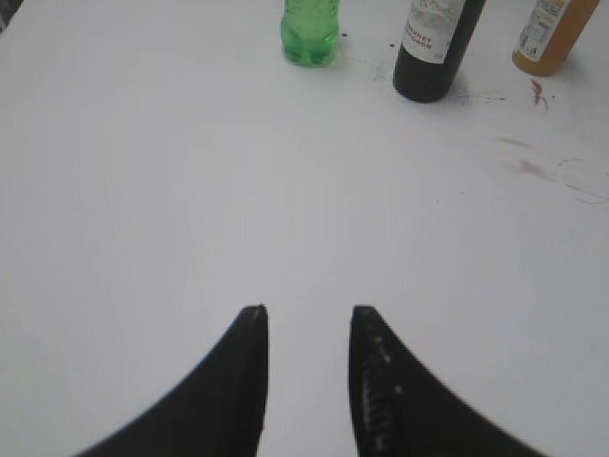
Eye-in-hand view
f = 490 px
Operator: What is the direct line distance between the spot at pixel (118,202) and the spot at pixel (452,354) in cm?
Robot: Roughly 26.8 centimetres.
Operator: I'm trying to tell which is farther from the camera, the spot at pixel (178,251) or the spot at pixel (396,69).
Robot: The spot at pixel (396,69).
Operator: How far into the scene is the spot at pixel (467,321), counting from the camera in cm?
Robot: Roughly 34.1 centimetres.
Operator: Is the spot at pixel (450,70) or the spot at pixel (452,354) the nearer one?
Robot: The spot at pixel (452,354).
